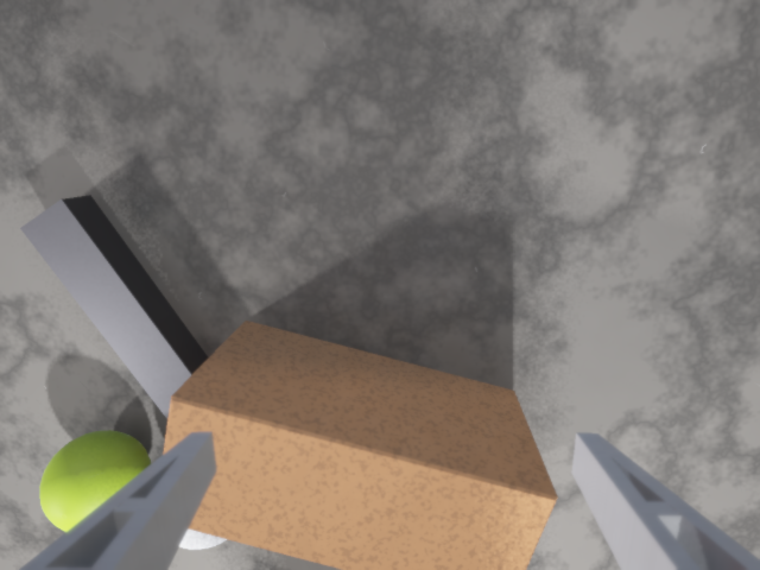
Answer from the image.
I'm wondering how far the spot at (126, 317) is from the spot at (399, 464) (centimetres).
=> about 11.7cm
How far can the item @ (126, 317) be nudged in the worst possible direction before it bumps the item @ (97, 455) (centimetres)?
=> about 2.1cm
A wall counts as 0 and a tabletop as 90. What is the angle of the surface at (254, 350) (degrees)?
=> about 0°
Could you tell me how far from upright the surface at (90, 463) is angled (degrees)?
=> about 29°
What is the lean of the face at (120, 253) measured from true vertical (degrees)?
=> about 0°
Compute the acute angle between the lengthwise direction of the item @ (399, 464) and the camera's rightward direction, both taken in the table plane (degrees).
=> about 14°
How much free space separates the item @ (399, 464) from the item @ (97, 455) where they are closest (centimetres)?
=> about 3.4cm
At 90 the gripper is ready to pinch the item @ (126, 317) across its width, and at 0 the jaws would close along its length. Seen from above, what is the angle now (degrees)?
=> about 60°
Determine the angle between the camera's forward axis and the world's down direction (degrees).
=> about 17°
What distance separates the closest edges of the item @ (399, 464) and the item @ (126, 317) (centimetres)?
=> about 0.5cm
